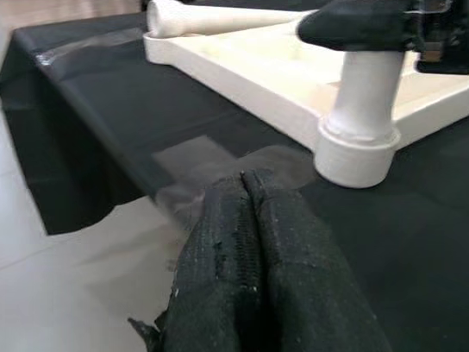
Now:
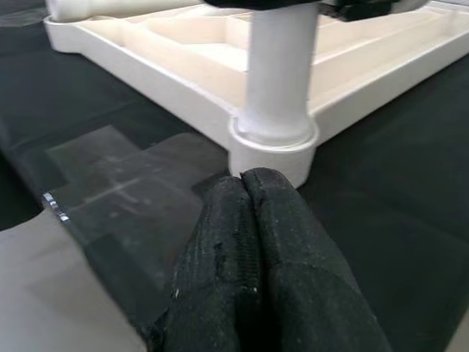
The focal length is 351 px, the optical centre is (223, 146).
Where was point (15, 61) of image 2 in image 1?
[112, 76]
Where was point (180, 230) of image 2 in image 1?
hidden
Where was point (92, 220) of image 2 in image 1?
hidden
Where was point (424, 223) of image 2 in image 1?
out of view
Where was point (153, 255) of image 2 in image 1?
hidden
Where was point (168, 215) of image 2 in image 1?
hidden
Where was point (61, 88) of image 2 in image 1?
[156, 101]
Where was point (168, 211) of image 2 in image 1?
hidden
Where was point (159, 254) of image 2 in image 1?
hidden
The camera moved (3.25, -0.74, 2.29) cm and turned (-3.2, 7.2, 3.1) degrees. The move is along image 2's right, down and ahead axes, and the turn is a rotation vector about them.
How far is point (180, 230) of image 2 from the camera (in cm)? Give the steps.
Same point in image 1: hidden, so can't triangulate
Depth ≈ 17.6 cm
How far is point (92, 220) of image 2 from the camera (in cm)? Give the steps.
Same point in image 1: hidden, so can't triangulate
Depth ≈ 18.2 cm
